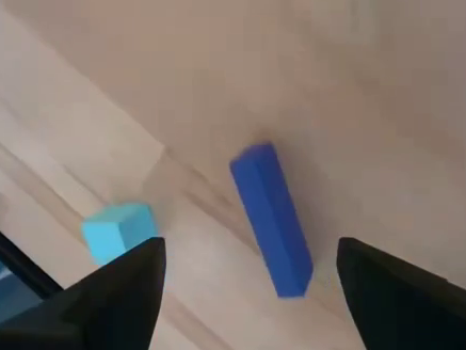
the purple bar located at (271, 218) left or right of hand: Right.
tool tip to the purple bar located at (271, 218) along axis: 45 mm.
